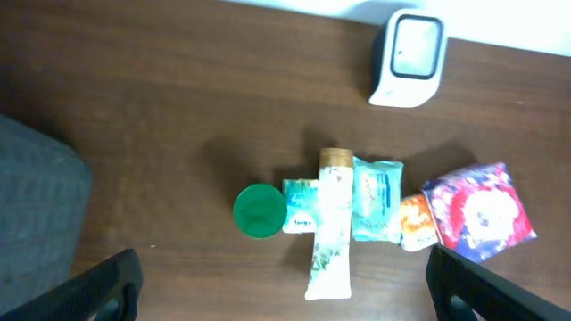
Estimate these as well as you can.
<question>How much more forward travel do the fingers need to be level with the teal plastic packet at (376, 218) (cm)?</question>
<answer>Approx. 26.8 cm.</answer>
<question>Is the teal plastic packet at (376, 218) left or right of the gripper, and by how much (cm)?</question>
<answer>Right by 12.9 cm.</answer>
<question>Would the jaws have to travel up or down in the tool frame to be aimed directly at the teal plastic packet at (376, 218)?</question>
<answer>Down.</answer>
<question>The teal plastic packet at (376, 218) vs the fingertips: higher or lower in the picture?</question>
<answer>Higher.</answer>
